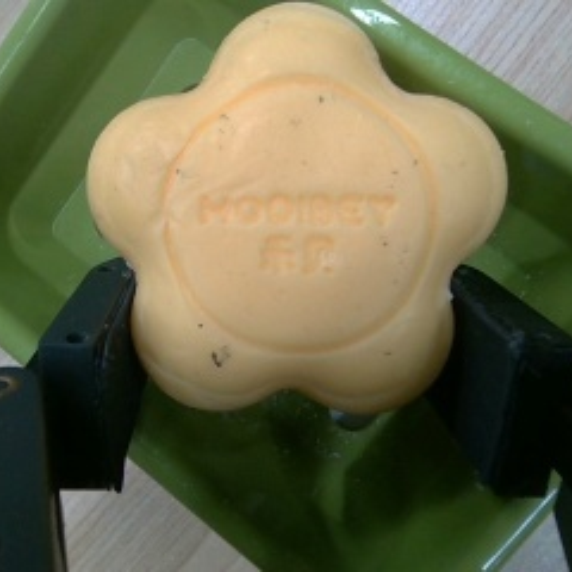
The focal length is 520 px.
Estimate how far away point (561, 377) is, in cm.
6.5
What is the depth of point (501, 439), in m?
0.068
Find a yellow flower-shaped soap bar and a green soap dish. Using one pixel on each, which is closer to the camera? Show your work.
Yellow flower-shaped soap bar: at (296, 184), depth ≈ 6.3 cm
Green soap dish: at (327, 499), depth ≈ 10.6 cm
Depths: 6.3 < 10.6
Closer to the camera: yellow flower-shaped soap bar
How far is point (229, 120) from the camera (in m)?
0.063
